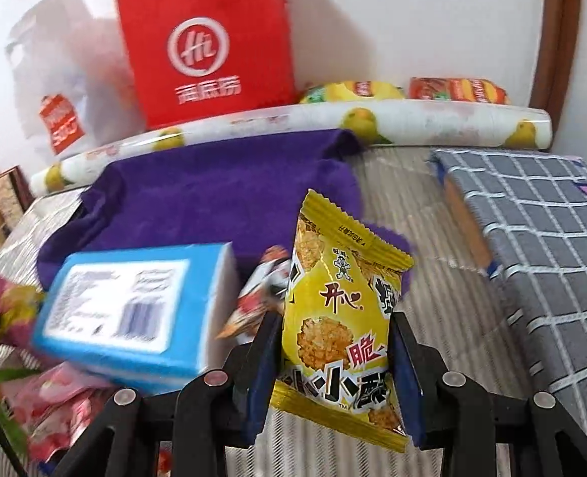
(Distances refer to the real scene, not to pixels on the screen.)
A straight line from the spot at (104,396) to the spot at (268,382) would be 16.0 centimetres long.
The difference in camera distance, the spot at (325,22) minus the spot at (104,396), is 24.6 centimetres.
The spot at (325,22) lies at a distance from the spot at (512,39) of about 34.5 centimetres.
The image puts the spot at (164,375) at a depth of 15.3 centimetres.
Along the camera's viewing axis, the spot at (425,329) is 19.9 centimetres out.
Depth comparison of the spot at (154,271) and the spot at (512,39): the farther is the spot at (512,39).
From where the picture was taken, the spot at (268,382) is about 8.9 centimetres away.
